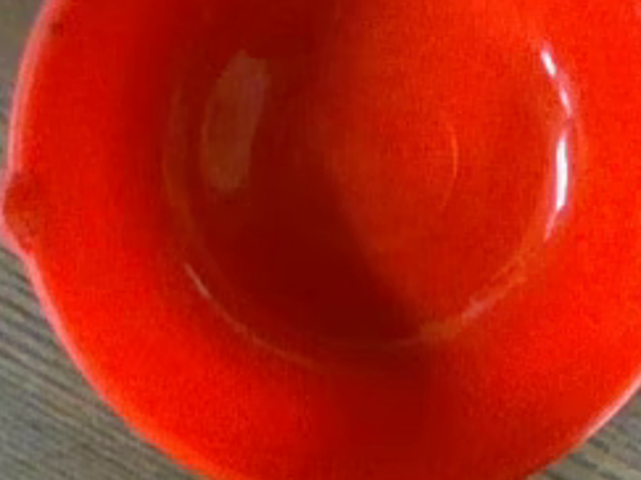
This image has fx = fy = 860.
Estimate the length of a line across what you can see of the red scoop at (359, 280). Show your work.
True size ≈ 5.8 cm
Opposite edges: (13, 118), (622, 403)
Apparent size = √((622 - 13)² + (403 - 118)²) = 672 px
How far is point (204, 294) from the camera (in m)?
0.09
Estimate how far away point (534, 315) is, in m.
0.09
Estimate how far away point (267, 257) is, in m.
0.10
